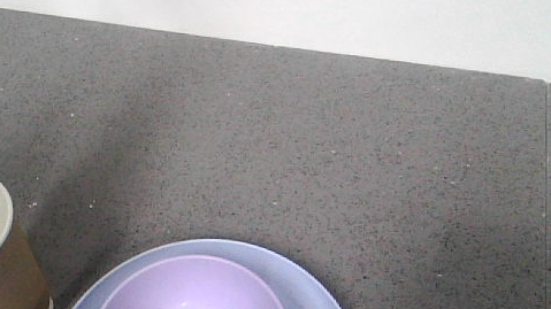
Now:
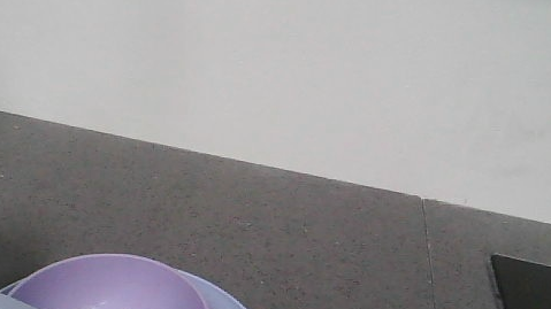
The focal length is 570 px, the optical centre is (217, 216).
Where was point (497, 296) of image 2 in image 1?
out of view
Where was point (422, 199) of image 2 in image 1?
[547, 84]
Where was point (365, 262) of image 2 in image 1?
[467, 193]
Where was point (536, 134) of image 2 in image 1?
out of view
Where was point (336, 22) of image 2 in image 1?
out of view
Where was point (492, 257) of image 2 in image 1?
out of view
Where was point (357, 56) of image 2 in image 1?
out of view
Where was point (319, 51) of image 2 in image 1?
out of view
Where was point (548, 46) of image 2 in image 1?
out of view
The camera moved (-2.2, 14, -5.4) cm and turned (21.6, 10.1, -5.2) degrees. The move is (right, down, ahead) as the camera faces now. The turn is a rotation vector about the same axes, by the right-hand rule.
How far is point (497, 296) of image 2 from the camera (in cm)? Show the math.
Match in image 1: out of view, so can't triangulate
Estimated depth: about 52.6 cm
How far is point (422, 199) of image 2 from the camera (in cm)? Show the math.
Match in image 1: (547, 84)
Lens distortion: small
Without the rotation = (547, 84) rotated by (-21.6, -10.1, 5.2) degrees = (422, 327)
Disparity in y = 327 - 199 = 128 px
Pixels from centre = 327 - 216 = 111 px
Depth = (focal length * move down - pixels from centre * move ahead) / disparity = (570 * 14 - 111 * (-5.4)) / 128 = (7980 - (-599.4)) / 128 = 8579.4 / 128 = 67.0 cm
